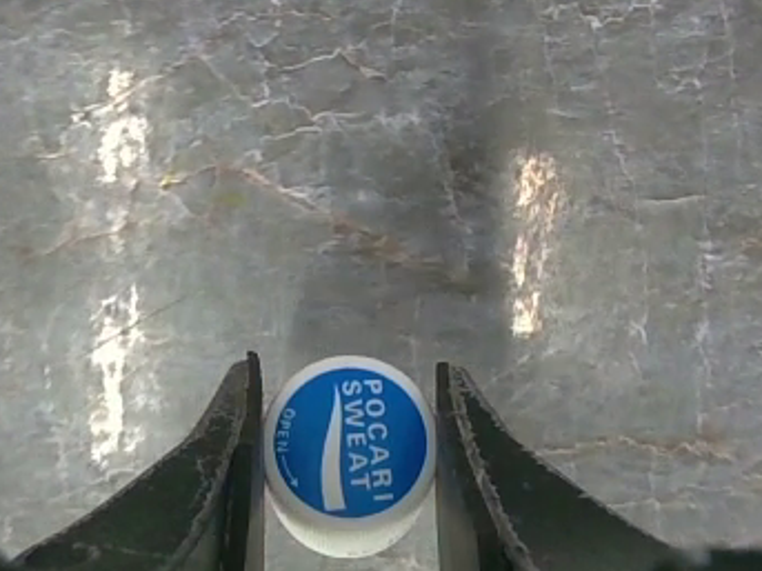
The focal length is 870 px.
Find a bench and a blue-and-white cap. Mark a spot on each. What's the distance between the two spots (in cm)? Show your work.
Bench: pixel (554, 65), depth ~ 15.6 cm
Blue-and-white cap: pixel (349, 447), depth ~ 13.7 cm
Offset across the image ~ 7.4 cm
Depth offset = 15.6 - 13.7 = 1.9 cm
Total distance = sqrt(offset across the image**2 + depth offset**2) = sqrt(7.4**2 + 1.9**2) = 7.6 cm
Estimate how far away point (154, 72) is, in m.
0.16
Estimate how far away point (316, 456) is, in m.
0.14
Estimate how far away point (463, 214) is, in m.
0.16
